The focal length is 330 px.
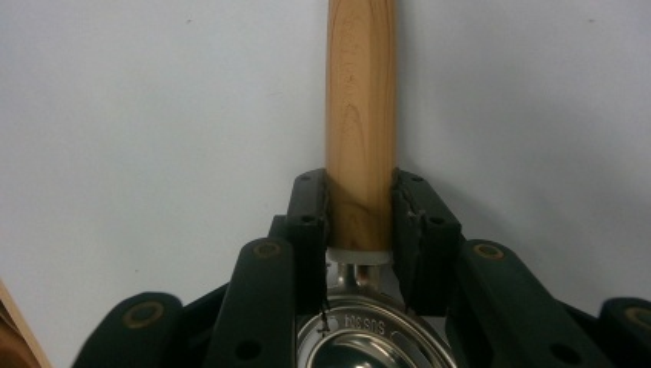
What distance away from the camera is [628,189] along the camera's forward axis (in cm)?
10.0

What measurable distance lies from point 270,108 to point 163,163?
1.96 inches

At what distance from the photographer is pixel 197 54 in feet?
0.43

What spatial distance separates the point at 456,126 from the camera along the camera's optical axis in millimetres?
110

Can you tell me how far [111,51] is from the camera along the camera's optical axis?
138 mm

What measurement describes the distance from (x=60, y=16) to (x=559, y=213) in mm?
209

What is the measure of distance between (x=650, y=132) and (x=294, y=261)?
112 mm

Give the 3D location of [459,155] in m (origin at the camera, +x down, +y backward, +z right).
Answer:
(-0.009, -0.110, 0.045)

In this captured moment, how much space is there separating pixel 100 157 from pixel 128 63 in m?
0.04

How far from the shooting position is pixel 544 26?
4.13 inches

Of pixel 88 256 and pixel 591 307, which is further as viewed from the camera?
pixel 88 256

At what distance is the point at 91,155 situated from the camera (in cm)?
14.1

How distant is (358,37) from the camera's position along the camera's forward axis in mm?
87

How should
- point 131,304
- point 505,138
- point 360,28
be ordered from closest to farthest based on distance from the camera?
point 131,304 < point 360,28 < point 505,138

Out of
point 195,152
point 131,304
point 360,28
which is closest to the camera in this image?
point 131,304

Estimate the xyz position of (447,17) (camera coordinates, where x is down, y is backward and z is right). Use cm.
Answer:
(-5.6, -11.1, 4.1)

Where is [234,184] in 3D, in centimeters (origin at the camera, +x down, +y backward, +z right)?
(0.0, -12.7, -3.5)

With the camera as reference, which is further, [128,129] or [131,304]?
[128,129]

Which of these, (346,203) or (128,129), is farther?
(128,129)

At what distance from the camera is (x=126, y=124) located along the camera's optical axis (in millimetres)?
137

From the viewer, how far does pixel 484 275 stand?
0.207 feet

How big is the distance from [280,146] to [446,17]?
0.235ft

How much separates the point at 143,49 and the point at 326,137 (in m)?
0.10
